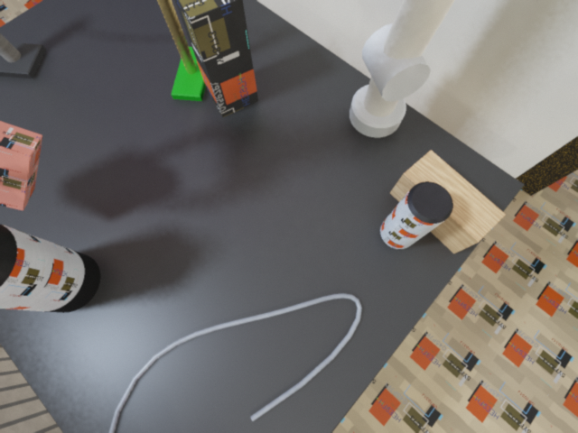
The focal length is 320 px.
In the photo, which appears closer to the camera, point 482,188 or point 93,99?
point 482,188

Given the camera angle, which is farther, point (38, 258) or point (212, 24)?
point (212, 24)

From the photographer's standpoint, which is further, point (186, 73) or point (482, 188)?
point (186, 73)

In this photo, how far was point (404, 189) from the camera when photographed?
1.586 ft

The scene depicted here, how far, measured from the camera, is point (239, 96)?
55.2 centimetres

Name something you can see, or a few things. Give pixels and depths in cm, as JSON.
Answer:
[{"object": "block", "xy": [466, 199], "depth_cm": 44.3}, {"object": "can", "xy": [416, 215], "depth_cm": 37.2}]

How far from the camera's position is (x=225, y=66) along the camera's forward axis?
1.577ft

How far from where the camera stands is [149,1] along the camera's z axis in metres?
0.673

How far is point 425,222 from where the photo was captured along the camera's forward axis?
1.217 ft

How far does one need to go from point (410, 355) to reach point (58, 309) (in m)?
1.261

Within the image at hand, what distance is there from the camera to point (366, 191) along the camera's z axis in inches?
20.69

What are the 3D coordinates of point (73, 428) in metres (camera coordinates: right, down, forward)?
(-0.280, 0.276, 0.422)

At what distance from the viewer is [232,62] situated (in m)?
0.482

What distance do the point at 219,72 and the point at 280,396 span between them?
1.524 feet

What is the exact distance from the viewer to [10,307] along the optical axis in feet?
1.210

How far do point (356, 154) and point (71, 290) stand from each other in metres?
0.464

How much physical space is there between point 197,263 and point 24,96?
0.468 metres

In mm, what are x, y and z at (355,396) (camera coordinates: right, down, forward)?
(88, 238, 429)
